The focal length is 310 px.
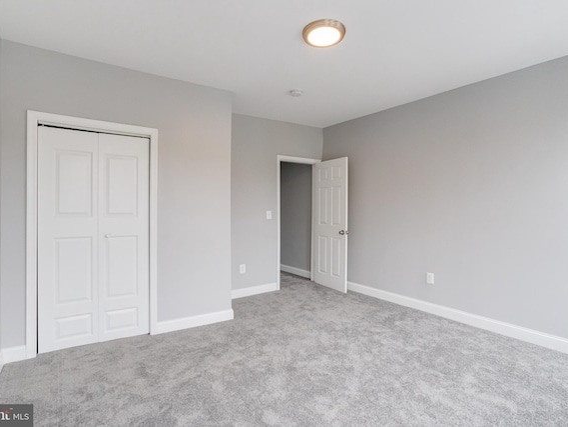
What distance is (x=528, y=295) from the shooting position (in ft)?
9.72

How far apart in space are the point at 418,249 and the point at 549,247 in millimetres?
1289

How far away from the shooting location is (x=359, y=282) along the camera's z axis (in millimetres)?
4607

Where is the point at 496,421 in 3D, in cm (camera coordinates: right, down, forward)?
(126, 123, 185)

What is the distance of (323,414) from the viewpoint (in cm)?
189

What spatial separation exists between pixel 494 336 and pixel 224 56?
3694 millimetres

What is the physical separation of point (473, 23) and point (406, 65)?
2.30ft

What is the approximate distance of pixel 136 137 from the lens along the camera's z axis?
9.95 ft

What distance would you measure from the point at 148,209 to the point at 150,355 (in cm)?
133

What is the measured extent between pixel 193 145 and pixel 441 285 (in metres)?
3.23

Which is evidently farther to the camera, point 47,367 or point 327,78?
point 327,78

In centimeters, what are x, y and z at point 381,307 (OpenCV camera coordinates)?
(124, 118, 392)

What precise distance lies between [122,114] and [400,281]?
374cm

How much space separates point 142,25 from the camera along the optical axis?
2.28 m

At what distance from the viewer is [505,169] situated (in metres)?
3.11

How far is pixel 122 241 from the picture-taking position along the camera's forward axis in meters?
2.96

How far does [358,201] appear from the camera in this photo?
4.66 metres

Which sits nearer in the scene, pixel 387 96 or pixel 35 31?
pixel 35 31

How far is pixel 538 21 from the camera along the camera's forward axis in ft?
7.20

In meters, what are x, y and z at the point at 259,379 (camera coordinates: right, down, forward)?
(-0.18, 1.21, 2.28)

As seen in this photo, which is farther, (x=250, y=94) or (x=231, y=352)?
(x=250, y=94)

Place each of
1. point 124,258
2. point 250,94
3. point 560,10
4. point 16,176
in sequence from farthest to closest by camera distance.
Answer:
1. point 250,94
2. point 124,258
3. point 16,176
4. point 560,10

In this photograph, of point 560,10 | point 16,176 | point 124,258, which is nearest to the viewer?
point 560,10
